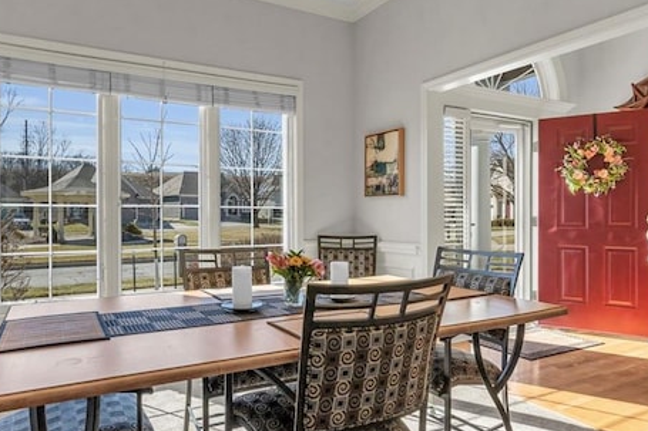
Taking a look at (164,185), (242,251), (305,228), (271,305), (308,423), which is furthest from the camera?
(305,228)

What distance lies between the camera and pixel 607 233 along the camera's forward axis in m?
4.59

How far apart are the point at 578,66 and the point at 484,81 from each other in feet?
4.11

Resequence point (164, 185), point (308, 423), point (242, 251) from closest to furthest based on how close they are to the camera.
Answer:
1. point (308, 423)
2. point (242, 251)
3. point (164, 185)

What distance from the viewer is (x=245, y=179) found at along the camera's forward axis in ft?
13.6

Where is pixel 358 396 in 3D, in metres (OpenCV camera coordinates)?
(0.10, 0.54, 1.42)

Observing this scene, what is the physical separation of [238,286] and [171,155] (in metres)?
2.10

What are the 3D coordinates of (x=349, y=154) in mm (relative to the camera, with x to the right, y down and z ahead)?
(239, -611, 4669)

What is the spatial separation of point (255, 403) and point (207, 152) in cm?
262

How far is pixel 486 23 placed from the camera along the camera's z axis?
11.5ft

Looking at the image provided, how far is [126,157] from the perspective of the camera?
352cm

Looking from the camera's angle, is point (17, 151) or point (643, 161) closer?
point (17, 151)

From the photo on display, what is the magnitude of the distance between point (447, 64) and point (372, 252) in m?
1.68

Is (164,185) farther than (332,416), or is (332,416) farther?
(164,185)

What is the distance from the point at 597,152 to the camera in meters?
4.55

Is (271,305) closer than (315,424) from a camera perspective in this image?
No

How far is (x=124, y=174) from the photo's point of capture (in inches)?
139

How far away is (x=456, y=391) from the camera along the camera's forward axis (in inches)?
126

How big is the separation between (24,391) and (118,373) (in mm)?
225

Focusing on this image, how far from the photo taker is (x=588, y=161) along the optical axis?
15.2ft

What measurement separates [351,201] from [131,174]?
2.12m

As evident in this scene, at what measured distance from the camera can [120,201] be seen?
3491 mm

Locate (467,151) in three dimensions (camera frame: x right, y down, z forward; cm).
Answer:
(129, -59, 440)
